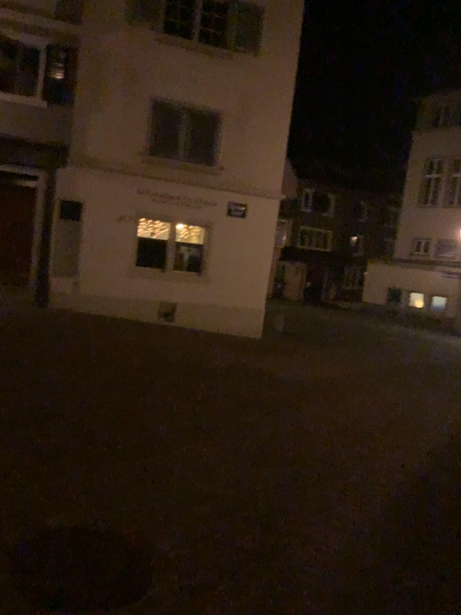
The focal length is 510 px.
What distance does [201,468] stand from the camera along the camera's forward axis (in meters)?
4.17

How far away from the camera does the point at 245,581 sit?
279cm

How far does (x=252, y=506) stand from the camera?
3686 millimetres

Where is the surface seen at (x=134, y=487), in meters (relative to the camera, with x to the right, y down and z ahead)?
(-0.67, 1.31, 3.60)

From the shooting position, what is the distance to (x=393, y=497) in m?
4.37

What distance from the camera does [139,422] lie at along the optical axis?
4.88m

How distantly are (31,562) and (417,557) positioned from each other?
2429 millimetres

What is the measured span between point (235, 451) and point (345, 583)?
5.98 feet

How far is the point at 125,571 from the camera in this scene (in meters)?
2.66

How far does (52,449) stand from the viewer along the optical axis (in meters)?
3.95

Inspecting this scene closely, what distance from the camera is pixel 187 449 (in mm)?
4500

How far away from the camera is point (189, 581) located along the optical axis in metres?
2.70

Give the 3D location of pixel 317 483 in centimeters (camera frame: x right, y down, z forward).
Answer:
(74, 155, 436)

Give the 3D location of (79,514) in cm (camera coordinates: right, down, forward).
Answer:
(-91, 129, 311)
